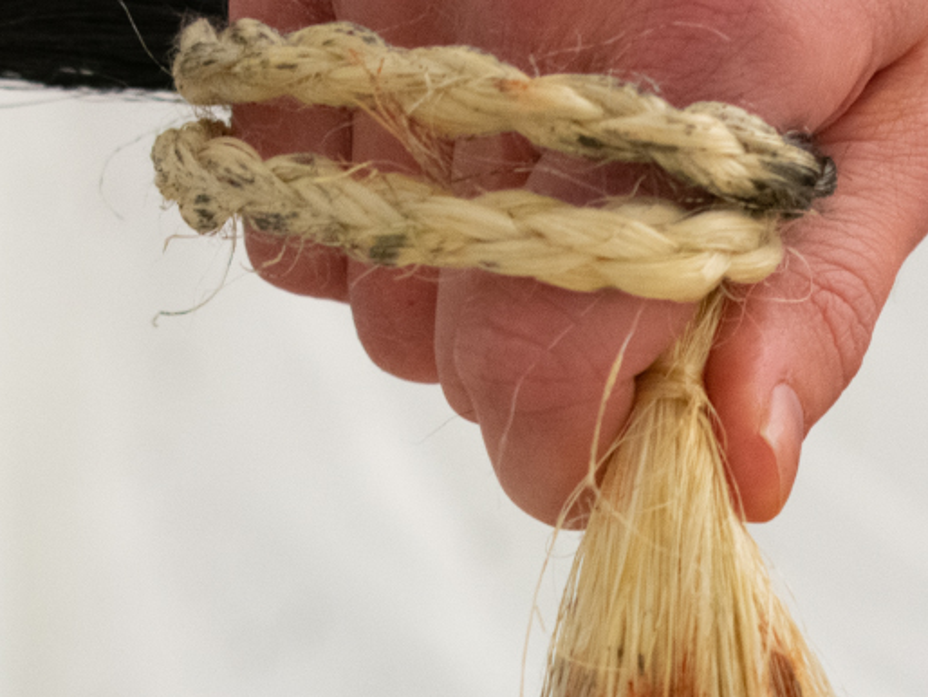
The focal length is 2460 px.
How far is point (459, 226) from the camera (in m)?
0.333
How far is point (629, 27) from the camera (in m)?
0.343
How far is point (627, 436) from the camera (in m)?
0.362
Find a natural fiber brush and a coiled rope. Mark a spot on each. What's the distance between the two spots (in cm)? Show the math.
Natural fiber brush: at (654, 692), depth ~ 35.1 cm
Coiled rope: at (495, 217), depth ~ 33.3 cm
Gap in the image plane ~ 6.8 cm
Depth gap = 35.1 - 33.3 = 1.8 cm
Distance = sqrt(gap in the image plane**2 + depth gap**2) = sqrt(6.8**2 + 1.8**2) = 7.0 cm
